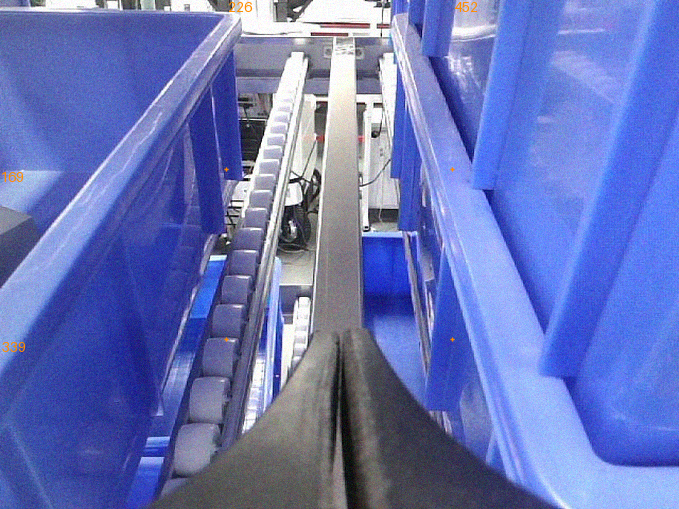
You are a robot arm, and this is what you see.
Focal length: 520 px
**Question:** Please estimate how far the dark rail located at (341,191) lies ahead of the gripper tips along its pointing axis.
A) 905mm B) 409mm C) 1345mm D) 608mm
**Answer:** B)

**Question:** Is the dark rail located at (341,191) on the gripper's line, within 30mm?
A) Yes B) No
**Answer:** B)

